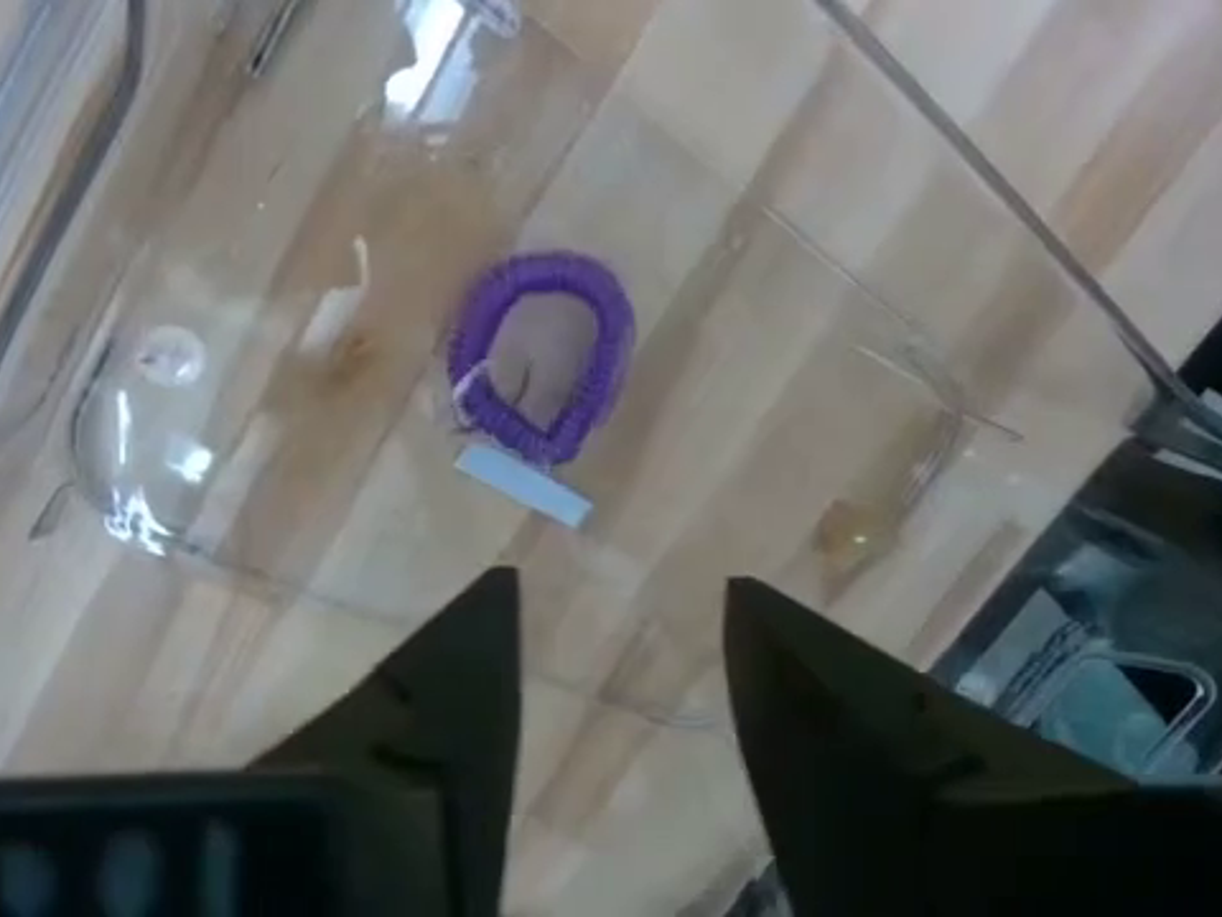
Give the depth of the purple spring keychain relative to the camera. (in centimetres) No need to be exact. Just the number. 20
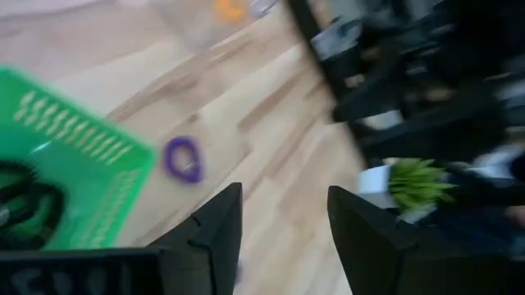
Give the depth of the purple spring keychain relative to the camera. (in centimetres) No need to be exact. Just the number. 30
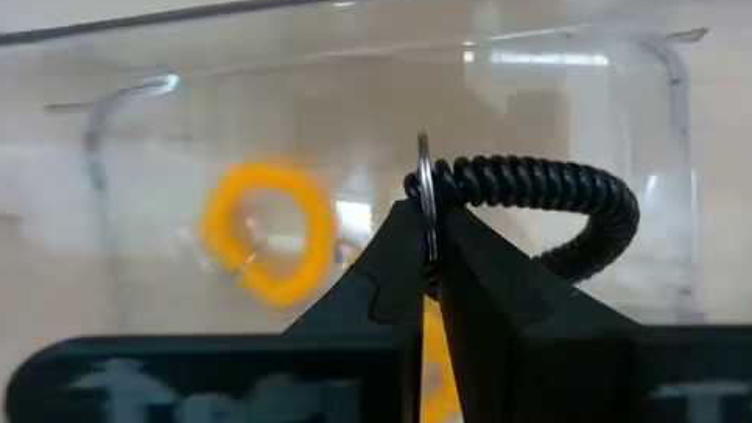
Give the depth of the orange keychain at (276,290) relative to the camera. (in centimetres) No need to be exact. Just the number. 21
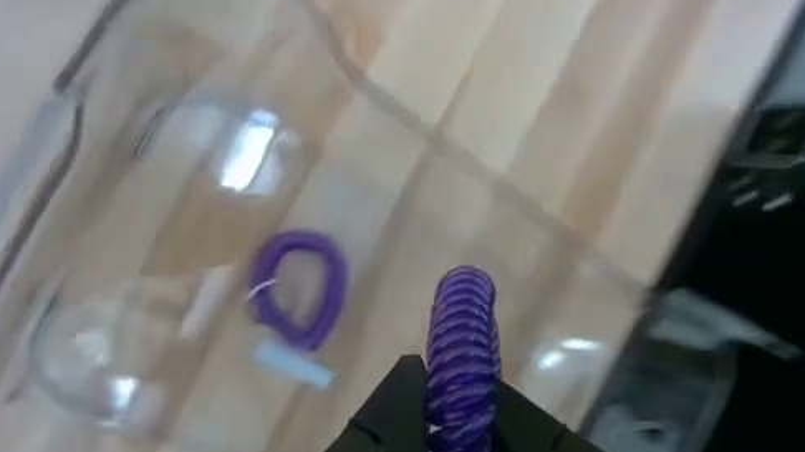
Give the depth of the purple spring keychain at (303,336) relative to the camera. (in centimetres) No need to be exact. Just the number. 26
